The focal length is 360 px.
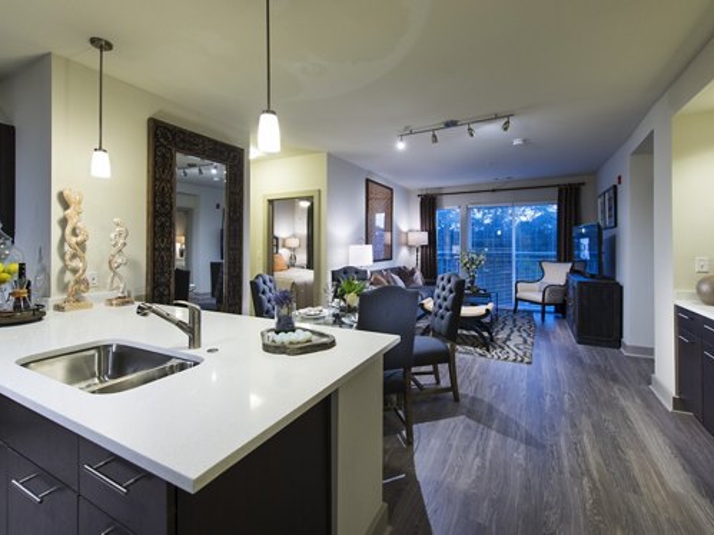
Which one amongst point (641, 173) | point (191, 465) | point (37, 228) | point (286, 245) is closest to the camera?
point (191, 465)

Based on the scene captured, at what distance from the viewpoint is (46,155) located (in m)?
2.49

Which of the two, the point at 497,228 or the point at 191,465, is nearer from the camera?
the point at 191,465

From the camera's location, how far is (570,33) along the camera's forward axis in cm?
226

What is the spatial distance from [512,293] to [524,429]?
5.62 m

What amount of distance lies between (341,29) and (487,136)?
8.90 ft

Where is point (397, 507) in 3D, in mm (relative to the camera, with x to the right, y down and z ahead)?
(203, 1215, 1846)

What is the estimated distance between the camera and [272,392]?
1047mm

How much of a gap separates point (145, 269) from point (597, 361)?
4710mm

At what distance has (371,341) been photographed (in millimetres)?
1638

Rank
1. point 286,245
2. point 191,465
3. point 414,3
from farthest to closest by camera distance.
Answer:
point 286,245
point 414,3
point 191,465

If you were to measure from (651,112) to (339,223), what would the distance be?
3.70 m

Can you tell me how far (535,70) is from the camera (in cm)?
275

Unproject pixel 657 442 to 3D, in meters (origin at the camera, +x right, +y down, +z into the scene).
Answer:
(2.00, 1.17, 2.43)

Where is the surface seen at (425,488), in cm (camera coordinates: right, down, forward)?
(38, 121, 199)

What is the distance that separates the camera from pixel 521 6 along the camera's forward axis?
6.59 feet

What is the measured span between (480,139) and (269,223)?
3.18 m

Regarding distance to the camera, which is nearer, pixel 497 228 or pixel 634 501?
pixel 634 501

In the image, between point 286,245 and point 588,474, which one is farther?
point 286,245

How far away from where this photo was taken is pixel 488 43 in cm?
238

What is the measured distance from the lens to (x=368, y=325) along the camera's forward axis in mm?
2319

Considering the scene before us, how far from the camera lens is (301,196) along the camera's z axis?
5.26m

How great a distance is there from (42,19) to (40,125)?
0.72m
